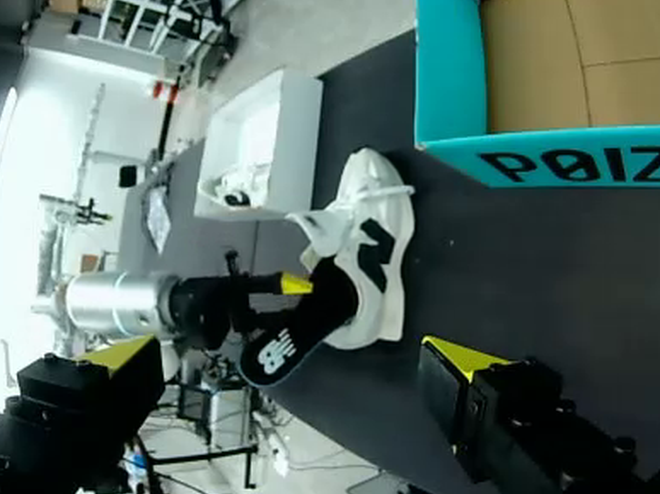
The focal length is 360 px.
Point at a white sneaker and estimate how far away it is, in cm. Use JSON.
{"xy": [364, 230], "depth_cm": 46.5}
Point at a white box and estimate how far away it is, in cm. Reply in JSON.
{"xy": [283, 138], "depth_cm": 65.9}
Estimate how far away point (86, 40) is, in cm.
414.4
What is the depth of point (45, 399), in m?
0.069
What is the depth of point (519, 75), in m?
0.360
